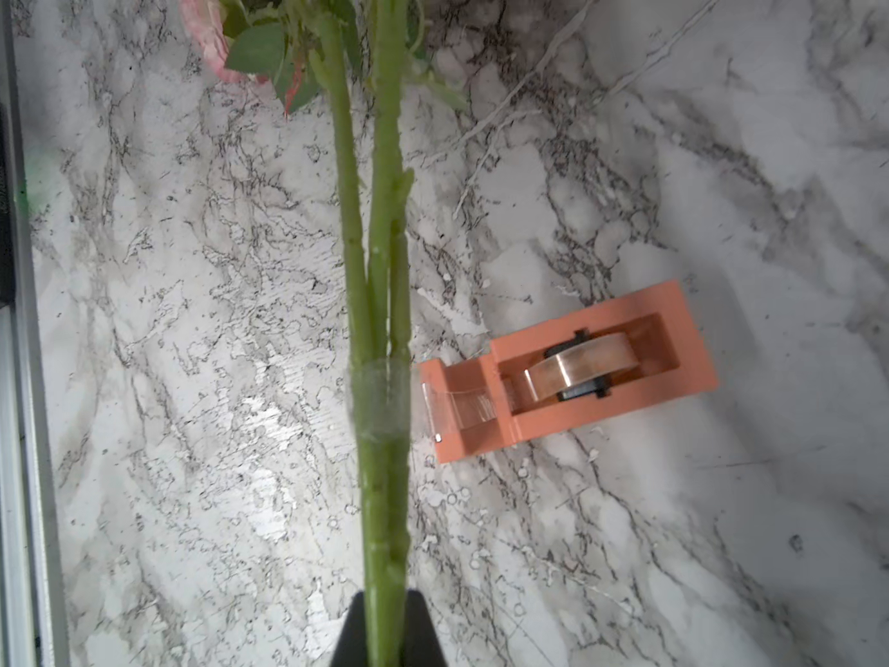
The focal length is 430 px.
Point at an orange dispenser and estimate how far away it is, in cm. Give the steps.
Location: (617, 358)
Edge pixels: (426, 409), (698, 333)
Span in pixels = √((698 − 426)² + (409 − 333)²) = 282 px
Physical span ≈ 11.3 cm
Distance = focal length × physical span / span in pixels = 430 × 11.3 / 282 = 17.2 cm
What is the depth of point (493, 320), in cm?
25.4
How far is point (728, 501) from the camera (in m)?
0.209
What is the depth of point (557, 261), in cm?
25.0
